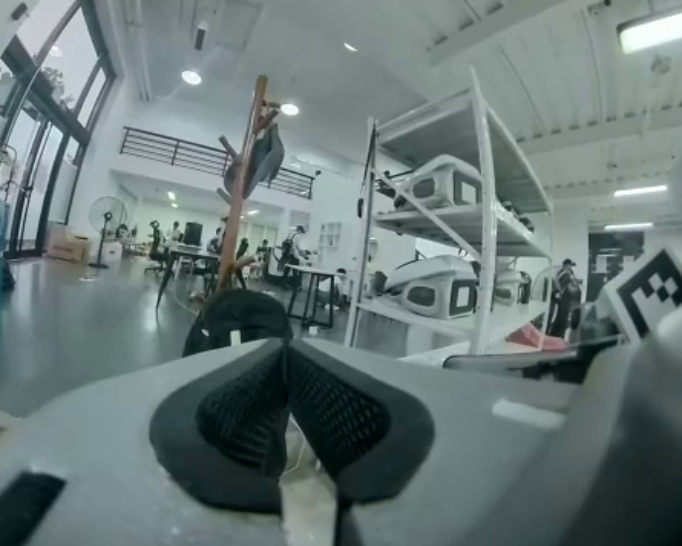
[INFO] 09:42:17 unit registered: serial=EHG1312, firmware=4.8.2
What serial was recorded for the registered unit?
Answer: The recorded serial was EHG1312.
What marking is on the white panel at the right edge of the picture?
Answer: A black and white square marker pattern
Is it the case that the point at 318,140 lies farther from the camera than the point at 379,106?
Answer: Yes
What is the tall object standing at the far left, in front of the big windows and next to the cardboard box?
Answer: A standing fan
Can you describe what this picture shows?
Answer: A wide-angle view of a bright, high-ceilinged workspace with black gripper fingers in front, a wooden coat stand, a white metal shelf holding grey and white equipment, and people near desks in the background.
